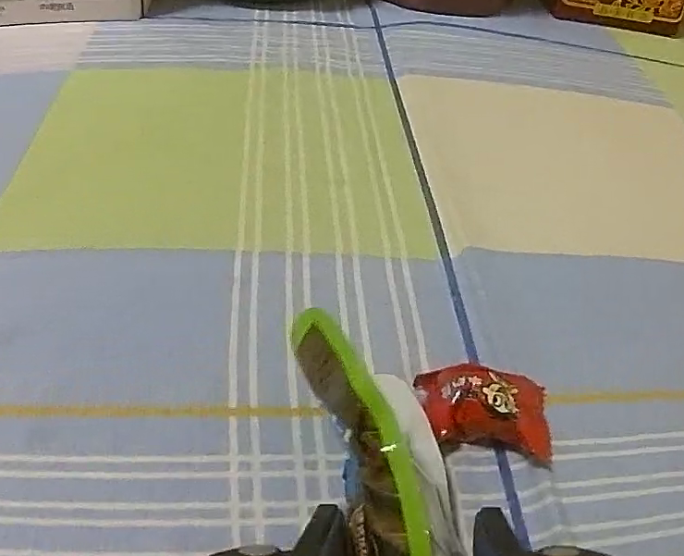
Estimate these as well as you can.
Q1. Does pixel (232, 518) lie beyond 36 cm of the camera?
A1. No.

Q2. From the camera, how far is pixel (532, 269), in centimetres?
A2. 25.3

Q3. pixel (579, 147) further than 20 cm from cam
A3. Yes.

Q4. In terms of distance to the camera, which is greater: pixel (611, 328) or pixel (597, 232)?
A4. pixel (597, 232)

Q5. In terms of distance from the camera, by what margin does pixel (482, 1) exceed pixel (209, 244), in centimetres?
A5. 18.5

